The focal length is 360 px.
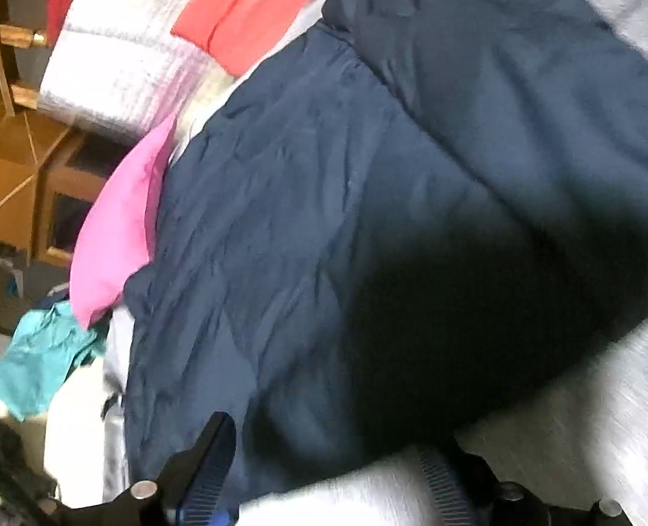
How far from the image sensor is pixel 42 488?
1.745 ft

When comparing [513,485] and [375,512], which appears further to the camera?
[375,512]

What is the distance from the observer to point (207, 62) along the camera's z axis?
0.877 metres

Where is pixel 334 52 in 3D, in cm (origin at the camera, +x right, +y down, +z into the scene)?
(0.7, -14.2, 21.2)

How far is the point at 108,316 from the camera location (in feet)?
2.551

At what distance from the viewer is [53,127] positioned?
2.900 ft

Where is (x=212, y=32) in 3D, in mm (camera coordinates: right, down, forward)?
(-260, -570, 714)

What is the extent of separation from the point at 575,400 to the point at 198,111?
1.135 meters

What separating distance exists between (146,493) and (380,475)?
107 millimetres

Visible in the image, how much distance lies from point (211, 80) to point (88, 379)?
88.6 cm

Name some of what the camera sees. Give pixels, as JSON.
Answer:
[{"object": "wooden headboard rail", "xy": [0, 27]}]

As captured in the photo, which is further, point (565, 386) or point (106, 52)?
point (106, 52)

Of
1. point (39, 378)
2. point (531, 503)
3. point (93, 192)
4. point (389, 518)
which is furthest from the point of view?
point (93, 192)

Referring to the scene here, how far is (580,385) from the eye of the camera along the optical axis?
8.7 cm

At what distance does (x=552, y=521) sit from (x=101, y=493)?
87.9 centimetres

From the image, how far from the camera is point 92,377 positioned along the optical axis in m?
0.749

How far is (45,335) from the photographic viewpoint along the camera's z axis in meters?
0.822

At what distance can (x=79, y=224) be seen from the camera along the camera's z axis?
40.00 inches
